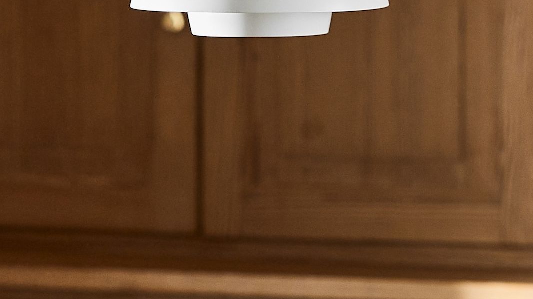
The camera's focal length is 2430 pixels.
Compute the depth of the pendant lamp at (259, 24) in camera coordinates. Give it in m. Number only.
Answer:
1.97
